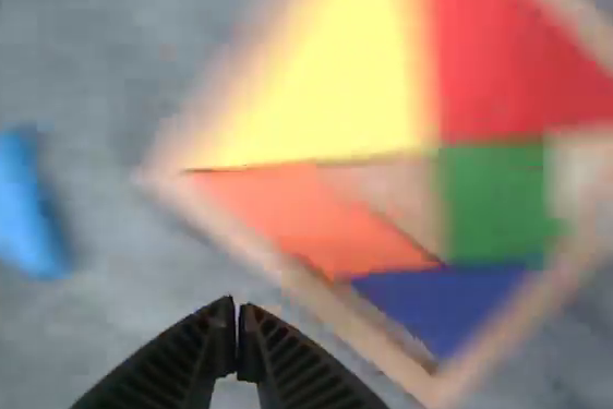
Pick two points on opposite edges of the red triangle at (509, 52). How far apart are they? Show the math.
Actual span ≈ 4.0 cm
Endpoints: (438, 58), (580, 47)
Span in the image = sqrt((580 - 438)^2 + (58 - 47)^2) = 142 px
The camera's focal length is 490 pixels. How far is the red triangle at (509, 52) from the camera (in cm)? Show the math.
Distance = focal length * actual span / span in the image = 490 * 4.0 / 142 = 13.8 cm
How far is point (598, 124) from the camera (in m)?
0.149
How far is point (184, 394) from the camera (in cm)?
9.3
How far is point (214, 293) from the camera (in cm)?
16.7
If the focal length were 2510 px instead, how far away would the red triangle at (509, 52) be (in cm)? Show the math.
Distance = focal length * actual span / span in the image = 2510 * 4.0 / 142 = 70.7 cm
